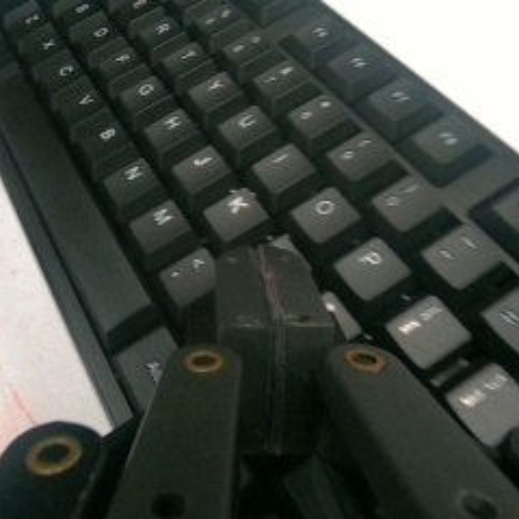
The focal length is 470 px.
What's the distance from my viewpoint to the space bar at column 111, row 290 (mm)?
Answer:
I'd estimate 124 mm.
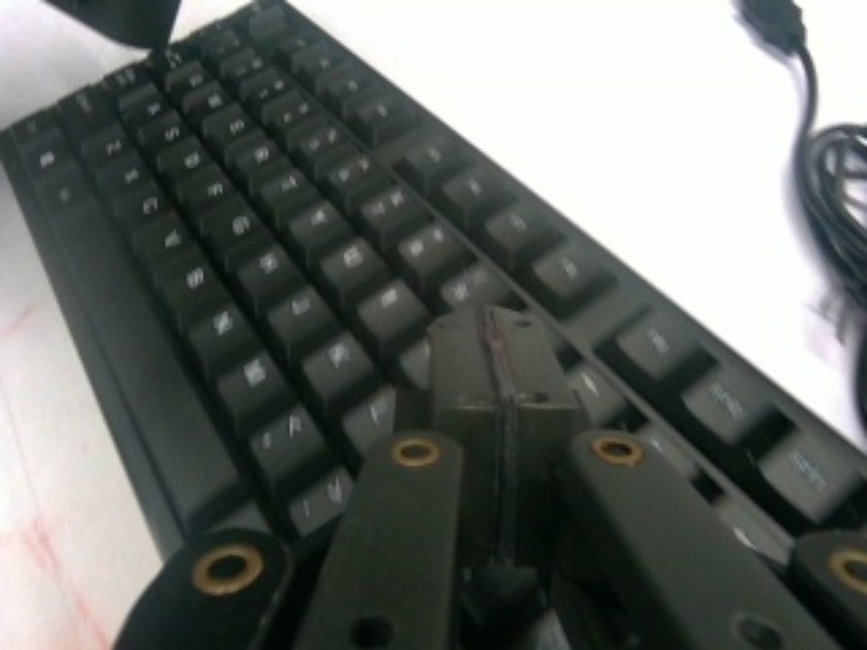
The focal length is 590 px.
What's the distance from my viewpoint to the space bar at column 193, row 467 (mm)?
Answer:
I'd estimate 132 mm.
